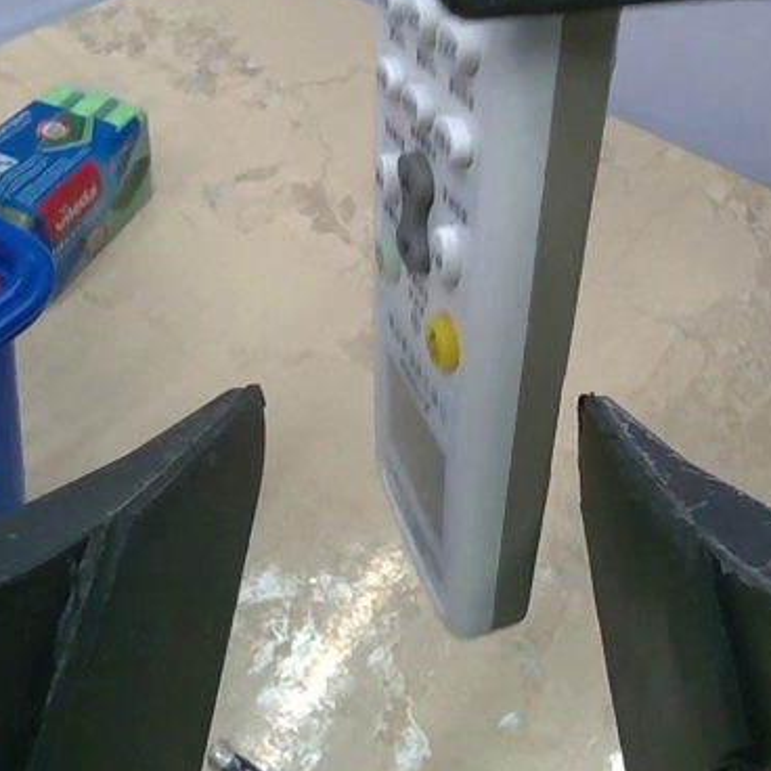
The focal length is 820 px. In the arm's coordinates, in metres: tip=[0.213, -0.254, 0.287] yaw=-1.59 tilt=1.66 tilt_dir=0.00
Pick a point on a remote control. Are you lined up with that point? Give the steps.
Remote control: pixel (489, 116)
Where the gripper would land if it went straight down: below the picture
Gap right in the picture ≈ -0.001 m
Gap up in the picture ≈ -0.013 m (measured parallel to the ground, though from here the point appears above the landing spot)
Picture right, in the arm's axes = (cos(yaw), sin(yaw)) = (cos(-1.59), sin(-1.59)) = (-0.019, -1.000)
Picture up, in the arm's axes = (-sin(yaw), cos(yaw)) = (1.000, -0.019)
Move = gap right · picture right + gap up · picture up = -0.001 · (-0.019, -1.000) + (-0.013) · (1.000, -0.019) = (-0.013, 0.001) m
New position = tip + move = (0.213, -0.254) + (-0.013, 0.001) = (0.200, -0.253) m
Length of the move = √((-0.013)² + 0.001²) = 0.013 m
Lined up (within 0.02 m)? 0.013 < 0.02, so yes
